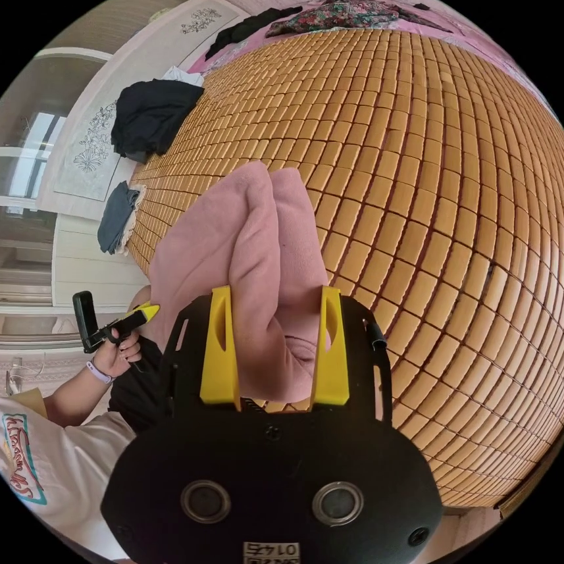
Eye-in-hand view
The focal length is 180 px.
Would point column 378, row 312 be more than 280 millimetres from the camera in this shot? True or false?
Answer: False
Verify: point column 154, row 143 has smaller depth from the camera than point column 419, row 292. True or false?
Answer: False
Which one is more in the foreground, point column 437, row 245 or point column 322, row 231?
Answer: The nearer one is point column 437, row 245.
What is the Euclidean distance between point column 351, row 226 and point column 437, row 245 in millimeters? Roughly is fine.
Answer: Close to 96 millimetres.
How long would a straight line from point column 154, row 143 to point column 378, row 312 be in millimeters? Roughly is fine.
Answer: My estimate is 870 millimetres.
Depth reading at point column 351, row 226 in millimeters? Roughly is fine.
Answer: About 194 millimetres from the camera.
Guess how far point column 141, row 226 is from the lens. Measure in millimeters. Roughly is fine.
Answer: About 517 millimetres from the camera.
